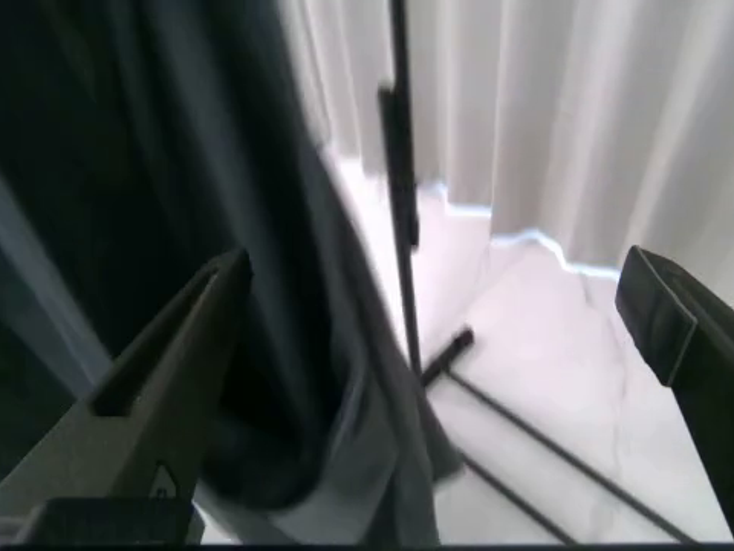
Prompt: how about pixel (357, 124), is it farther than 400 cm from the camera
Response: nope

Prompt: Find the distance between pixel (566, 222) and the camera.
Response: approx. 130.8 cm

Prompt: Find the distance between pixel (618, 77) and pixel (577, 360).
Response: approx. 63.7 cm

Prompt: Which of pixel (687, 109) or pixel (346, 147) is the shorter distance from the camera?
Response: pixel (687, 109)

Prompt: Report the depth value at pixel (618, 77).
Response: approx. 98.0 cm

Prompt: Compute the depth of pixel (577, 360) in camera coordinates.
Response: approx. 115.8 cm

